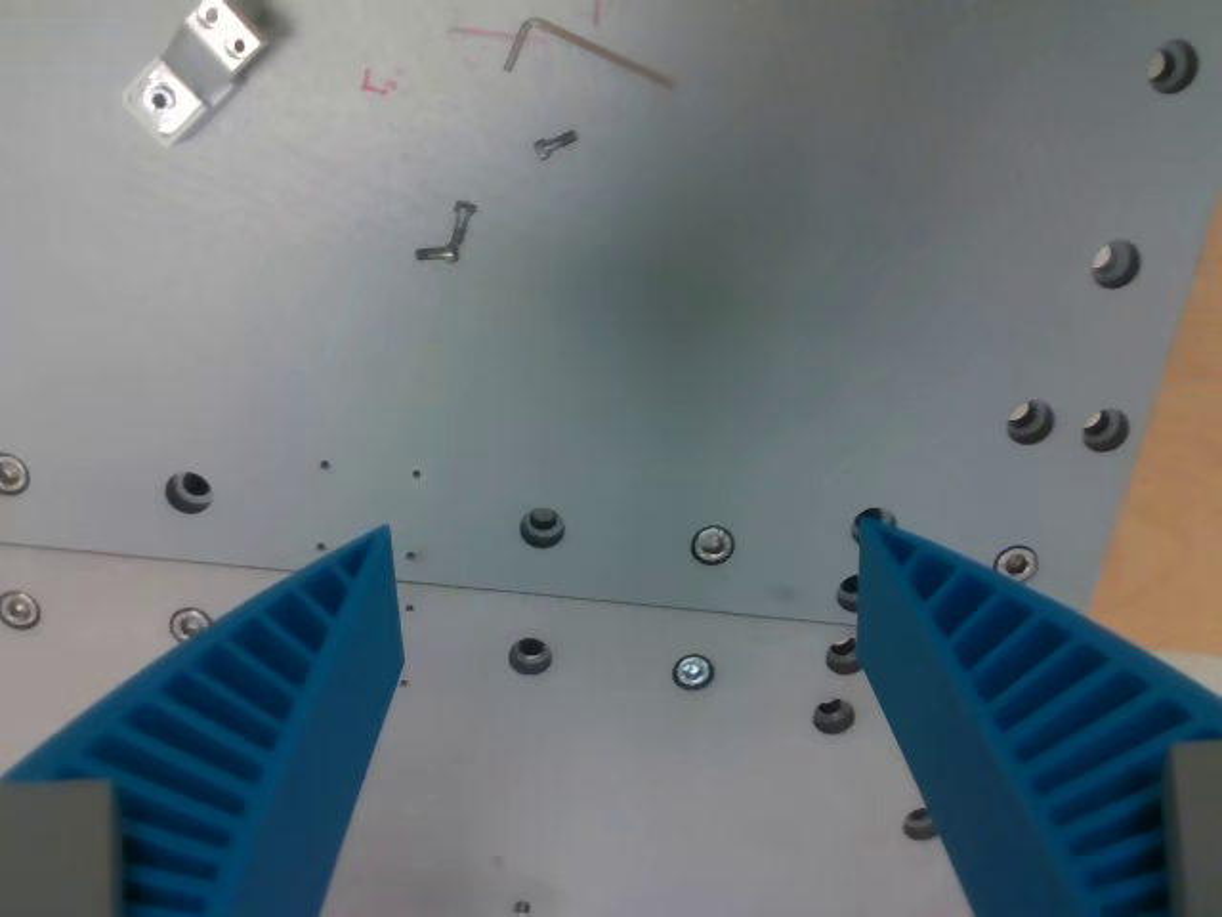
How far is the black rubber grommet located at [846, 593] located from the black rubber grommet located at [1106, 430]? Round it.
about 12 cm
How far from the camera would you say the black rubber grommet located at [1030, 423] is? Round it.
about 45 cm
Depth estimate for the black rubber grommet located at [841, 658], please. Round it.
about 49 cm
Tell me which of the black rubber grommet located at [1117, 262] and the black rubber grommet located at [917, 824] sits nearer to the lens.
the black rubber grommet located at [1117, 262]
